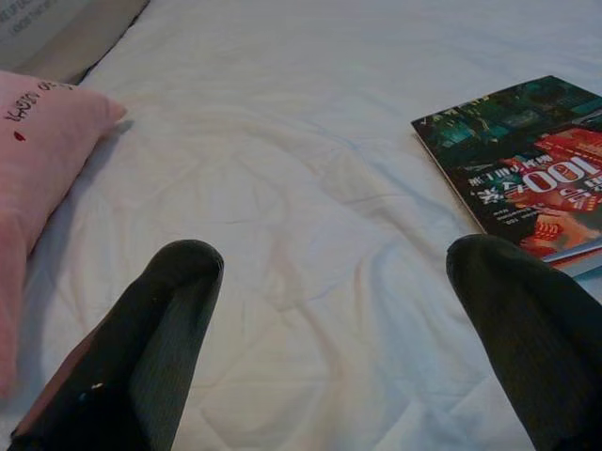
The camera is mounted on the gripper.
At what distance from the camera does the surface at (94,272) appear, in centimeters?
Roughly 36.1 centimeters.

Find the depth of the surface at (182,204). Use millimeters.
Looks like 400 millimeters.

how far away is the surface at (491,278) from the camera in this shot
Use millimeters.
It's about 84 millimeters away.

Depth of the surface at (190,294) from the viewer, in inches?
The camera is 3.2 inches from the surface at (190,294).

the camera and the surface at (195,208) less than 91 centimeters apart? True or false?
True.

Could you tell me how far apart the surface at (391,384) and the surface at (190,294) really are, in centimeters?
Looks like 20.5 centimeters.

